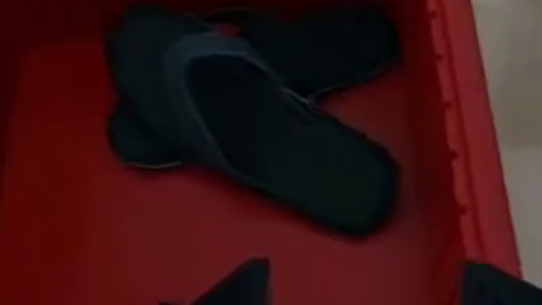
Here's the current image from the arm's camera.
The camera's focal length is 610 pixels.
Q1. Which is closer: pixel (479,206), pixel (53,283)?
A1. pixel (479,206)

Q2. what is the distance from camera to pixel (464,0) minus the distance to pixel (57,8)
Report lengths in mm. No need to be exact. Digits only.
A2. -261

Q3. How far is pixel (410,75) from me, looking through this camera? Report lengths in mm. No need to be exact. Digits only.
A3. 555

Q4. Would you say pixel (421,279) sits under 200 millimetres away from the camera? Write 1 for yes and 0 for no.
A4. 0

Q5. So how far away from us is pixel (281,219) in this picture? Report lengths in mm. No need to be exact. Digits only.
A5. 534

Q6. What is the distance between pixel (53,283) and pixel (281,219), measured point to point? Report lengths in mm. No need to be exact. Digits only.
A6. 212

